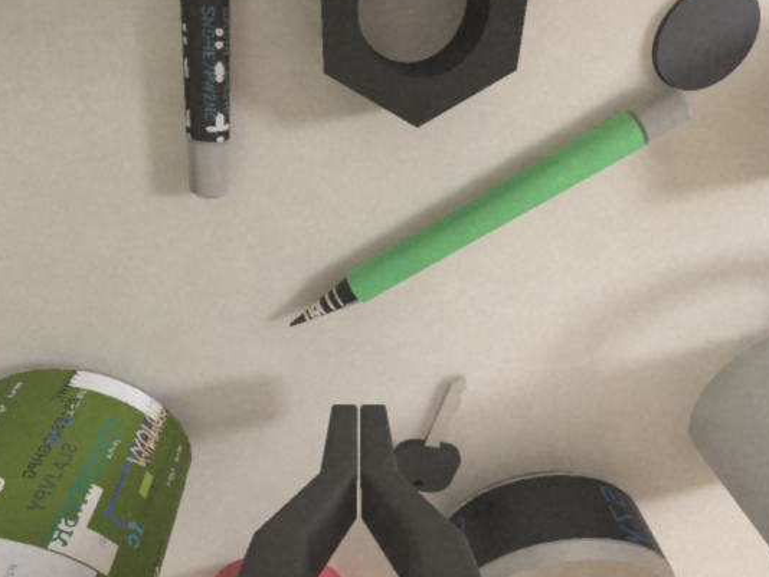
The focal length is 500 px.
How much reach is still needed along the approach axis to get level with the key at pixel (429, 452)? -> About 21 mm.
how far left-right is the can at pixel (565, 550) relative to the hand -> Right 69 mm.
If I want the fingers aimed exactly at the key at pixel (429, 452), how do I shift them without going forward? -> Right 26 mm, down 34 mm.
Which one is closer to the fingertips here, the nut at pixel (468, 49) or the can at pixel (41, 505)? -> The can.
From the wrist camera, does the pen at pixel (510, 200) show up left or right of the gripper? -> Right.
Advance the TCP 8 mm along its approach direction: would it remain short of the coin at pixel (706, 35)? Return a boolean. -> True
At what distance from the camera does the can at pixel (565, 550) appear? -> About 169 mm.
